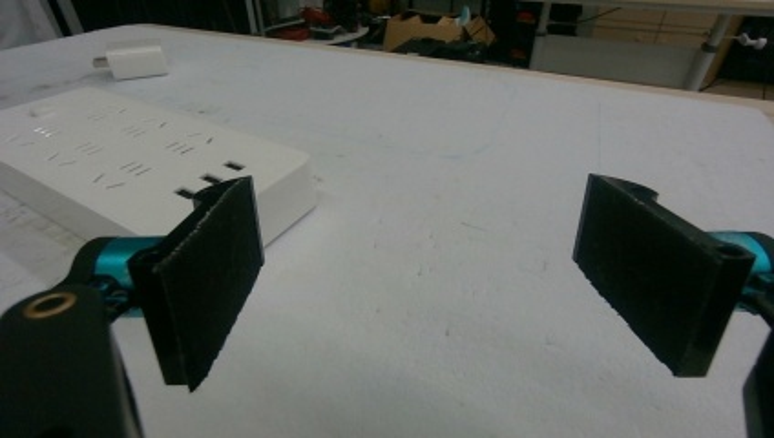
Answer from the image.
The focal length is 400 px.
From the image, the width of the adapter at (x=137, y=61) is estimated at 3.2 centimetres.
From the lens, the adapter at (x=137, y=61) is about 38.9 centimetres away.
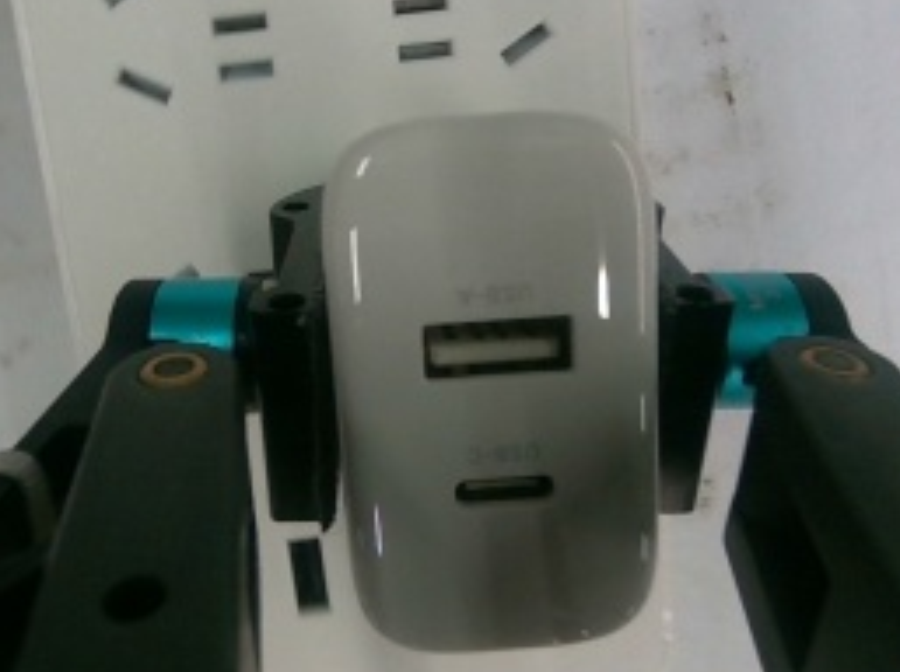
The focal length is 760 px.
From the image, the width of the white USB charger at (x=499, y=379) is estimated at 3.3 centimetres.
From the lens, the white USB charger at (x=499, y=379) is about 7.7 centimetres away.
